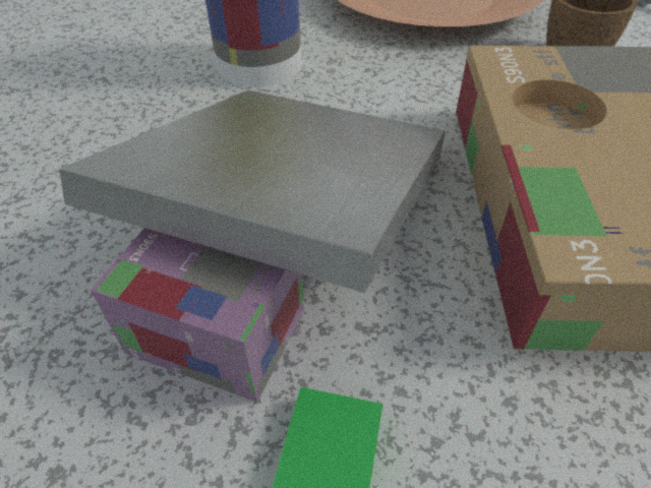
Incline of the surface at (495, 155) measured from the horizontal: 90°
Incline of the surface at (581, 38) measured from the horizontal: 82°
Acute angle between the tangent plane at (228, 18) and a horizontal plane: 90°
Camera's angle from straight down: 43°
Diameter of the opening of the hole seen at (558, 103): 5 centimetres
